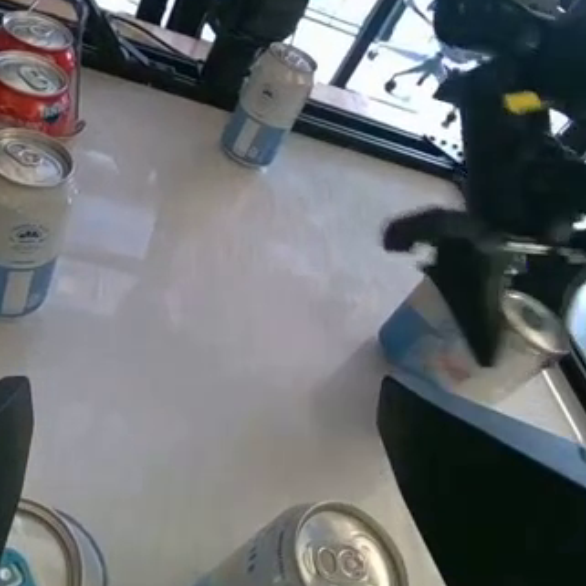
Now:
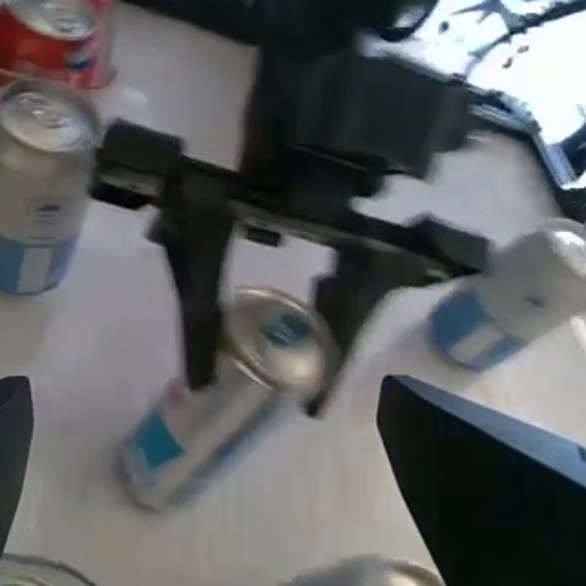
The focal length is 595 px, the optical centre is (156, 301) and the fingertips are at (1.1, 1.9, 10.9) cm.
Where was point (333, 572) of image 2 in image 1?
[281, 517]
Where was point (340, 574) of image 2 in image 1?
[286, 518]
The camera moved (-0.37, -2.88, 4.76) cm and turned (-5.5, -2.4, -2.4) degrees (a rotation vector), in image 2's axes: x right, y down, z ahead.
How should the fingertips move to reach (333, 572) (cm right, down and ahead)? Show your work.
Match in image 1: (281, 517)
Lens distortion: small
Corrected for the turn = (281, 517) rotated by (5.5, 2.4, 2.4) degrees = (295, 461)
Parallax in y = 461 - 572 = -111 px
Pixels from centre = 461 - 301 = 160 px
Depth = (focal length × move down - pixels from centre × move ahead) / parallax = (595 × (-2.88) - 160 × 4.76) / (-111) = (-1713.6 - 761.6) / (-111) = -2475.2 / (-111) = 22.3 cm
Right of the camera ≈ 6.7 cm
Down from the camera ≈ 10.3 cm
From the fingertips = (right, down, depth) - fingertips = (6.7, 10.3, 22.3) - (1.1, 1.9, 10.9) = (5.6, 8.4, 11.4) cm
Would the fingertips close on that exact spot? no
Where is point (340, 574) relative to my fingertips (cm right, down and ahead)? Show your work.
Match in image 1: (286, 518)
Lens distortion: small
Corrected for the turn = (286, 518) rotated by (5.5, 2.4, 2.4) degrees = (300, 463)
Parallax in y = 463 - 574 = -111 px
Pixels from centre = 463 - 301 = 162 px
Depth = (focal length × move down - pixels from centre × move ahead) / parallax = (595 × (-2.88) - 162 × 4.76) / (-111) = (-1713.6 - 771.12) / (-111) = -2484.72 / (-111) = 22.4 cm
Right of the camera = (x - centre x) × depth / focal length = (340 - 156) × 22.4 / 595 = 6.9 cm
Down from the camera = (y - centre y) × depth / focal length = (574 - 301) × 22.4 / 595 = 10.3 cm
From the fingertips = (right, down, depth) - fingertips = (6.9, 10.3, 22.4) - (1.1, 1.9, 10.9) = (5.8, 8.4, 11.5) cm
Would the fingertips close on that exact spot? no
